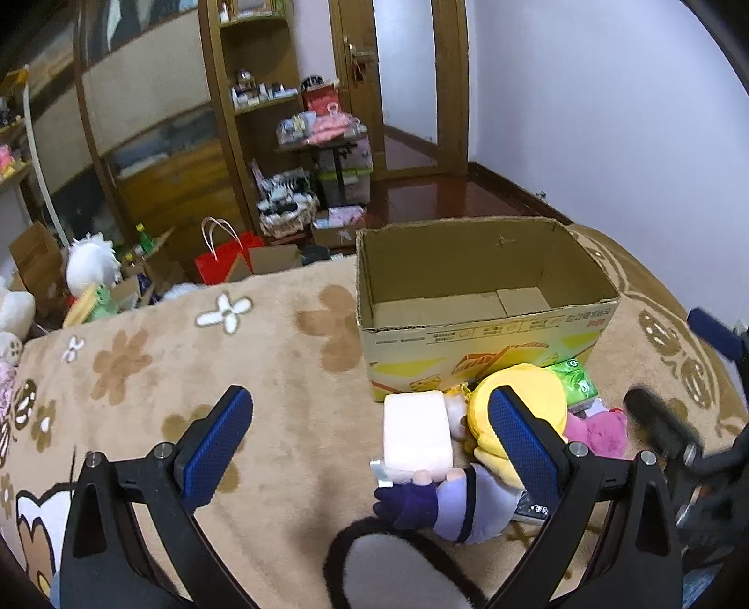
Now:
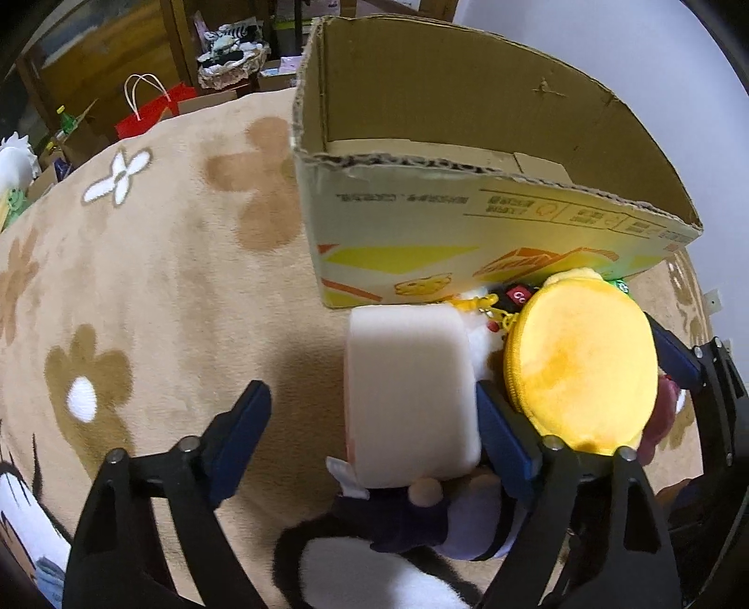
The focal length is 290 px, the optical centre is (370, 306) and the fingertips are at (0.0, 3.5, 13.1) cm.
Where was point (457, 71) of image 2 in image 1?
[443, 251]
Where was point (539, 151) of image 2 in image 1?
[517, 283]
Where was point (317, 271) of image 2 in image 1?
[370, 382]
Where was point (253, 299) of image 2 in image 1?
[332, 398]
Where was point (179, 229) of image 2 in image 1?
[282, 355]
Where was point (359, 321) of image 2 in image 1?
[389, 399]
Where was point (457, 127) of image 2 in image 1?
[452, 284]
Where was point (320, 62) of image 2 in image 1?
[364, 260]
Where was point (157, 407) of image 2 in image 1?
[266, 454]
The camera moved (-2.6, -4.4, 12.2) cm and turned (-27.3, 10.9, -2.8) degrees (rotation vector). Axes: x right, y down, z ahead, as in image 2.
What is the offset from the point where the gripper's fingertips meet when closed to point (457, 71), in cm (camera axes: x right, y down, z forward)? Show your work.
In image 1: (443, 251)
Lens distortion: too large to triangulate
Depth: about 14.1 cm
Right of the camera: about 5.8 cm
Down from the camera: about -15.8 cm
From the fingertips = (right, down, depth) - fingertips = (5.8, -15.8, 14.1) - (0.0, 3.5, 13.1) = (5.8, -19.3, 1.0) cm
Between the fingers? no
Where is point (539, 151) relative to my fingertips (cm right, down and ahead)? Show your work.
In image 1: (517, 283)
Lens distortion: too large to triangulate
Depth: about 21.0 cm
Right of the camera: about 16.0 cm
Down from the camera: about -14.6 cm
From the fingertips = (right, down, depth) - fingertips = (16.0, -14.6, 21.0) - (0.0, 3.5, 13.1) = (16.0, -18.1, 7.9) cm
Between the fingers? no
